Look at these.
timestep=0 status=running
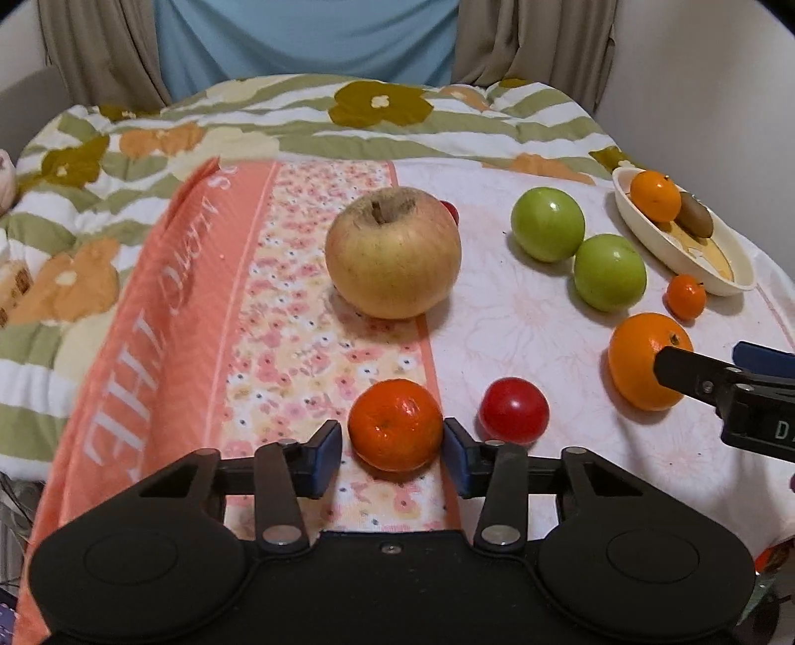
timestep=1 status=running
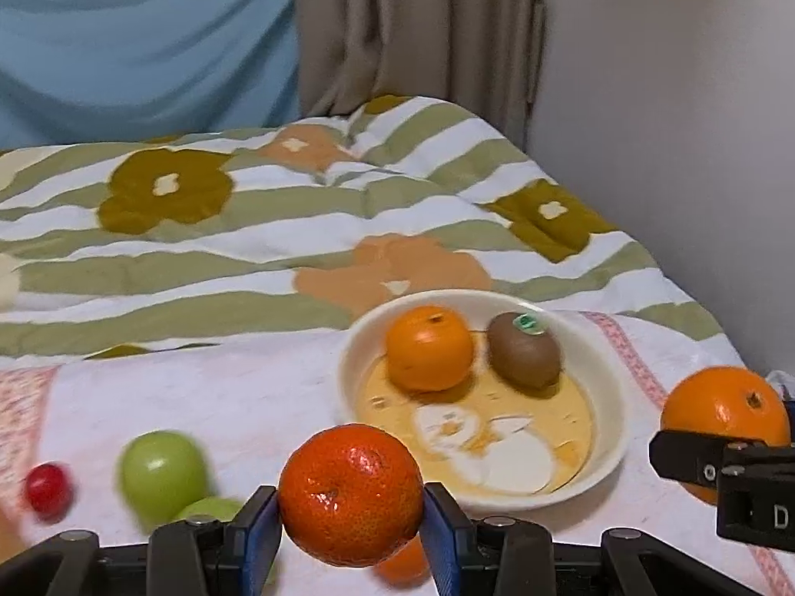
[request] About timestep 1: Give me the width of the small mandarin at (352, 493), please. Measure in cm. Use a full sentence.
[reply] The small mandarin at (352, 493) is roughly 3.6 cm across.
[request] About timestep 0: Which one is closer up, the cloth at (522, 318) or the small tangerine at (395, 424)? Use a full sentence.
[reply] The cloth at (522, 318) and the small tangerine at (395, 424) differ in depth, and the closer of them is the small tangerine.
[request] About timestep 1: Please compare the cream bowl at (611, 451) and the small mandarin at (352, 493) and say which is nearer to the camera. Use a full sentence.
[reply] Of the cream bowl at (611, 451) and the small mandarin at (352, 493), the lower depth value goes to the small mandarin.
